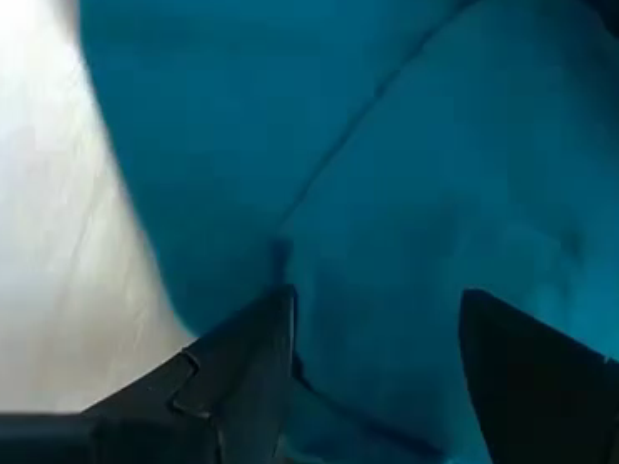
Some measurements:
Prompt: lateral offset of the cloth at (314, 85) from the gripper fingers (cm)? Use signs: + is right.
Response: -1.3

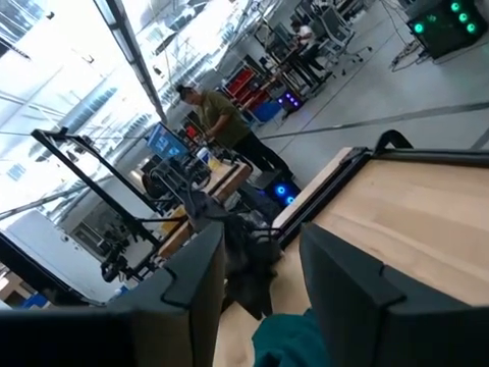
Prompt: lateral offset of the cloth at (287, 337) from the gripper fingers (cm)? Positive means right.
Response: 6.5

